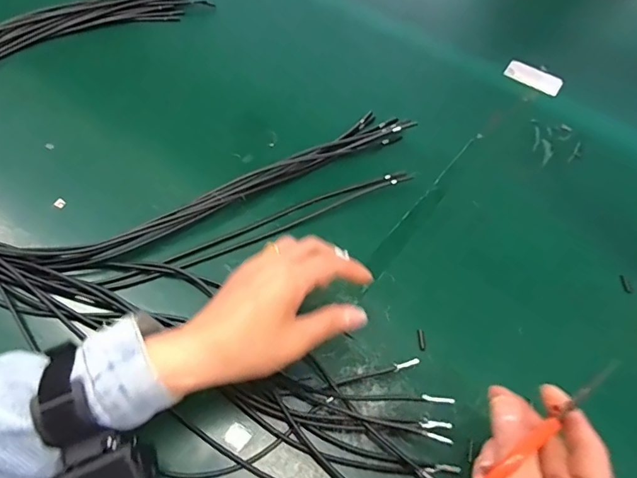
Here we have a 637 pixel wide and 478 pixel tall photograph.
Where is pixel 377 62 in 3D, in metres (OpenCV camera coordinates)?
(0.067, -0.210, 0.596)

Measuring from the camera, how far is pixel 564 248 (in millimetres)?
472

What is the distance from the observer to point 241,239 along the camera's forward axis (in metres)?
0.442

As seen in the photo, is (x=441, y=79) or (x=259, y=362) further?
(x=441, y=79)

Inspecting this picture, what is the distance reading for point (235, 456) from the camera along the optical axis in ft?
1.122

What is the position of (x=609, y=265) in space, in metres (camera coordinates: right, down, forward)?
(0.255, 0.023, 0.464)

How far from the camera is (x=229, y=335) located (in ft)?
0.974

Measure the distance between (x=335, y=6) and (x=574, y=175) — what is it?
0.345m

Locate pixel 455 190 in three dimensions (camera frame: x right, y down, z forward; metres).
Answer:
(0.131, -0.047, 0.495)

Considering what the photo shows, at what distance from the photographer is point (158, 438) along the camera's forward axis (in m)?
0.334

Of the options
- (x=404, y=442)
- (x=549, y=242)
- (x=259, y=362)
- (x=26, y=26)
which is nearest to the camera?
(x=259, y=362)

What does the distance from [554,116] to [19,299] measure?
563mm

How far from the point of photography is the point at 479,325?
0.429 metres

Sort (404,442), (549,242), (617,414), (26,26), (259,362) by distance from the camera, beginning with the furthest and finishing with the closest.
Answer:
(26,26)
(549,242)
(617,414)
(404,442)
(259,362)

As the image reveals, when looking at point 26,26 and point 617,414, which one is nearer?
point 617,414

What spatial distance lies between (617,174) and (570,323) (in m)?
0.175

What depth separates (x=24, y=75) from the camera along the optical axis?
1.711 ft

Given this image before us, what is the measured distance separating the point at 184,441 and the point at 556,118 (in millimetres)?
494

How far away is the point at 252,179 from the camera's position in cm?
45.3

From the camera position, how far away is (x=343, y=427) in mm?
367

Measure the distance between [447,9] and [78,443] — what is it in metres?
0.665

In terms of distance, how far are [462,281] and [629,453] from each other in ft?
0.570

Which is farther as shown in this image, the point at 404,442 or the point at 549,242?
the point at 549,242
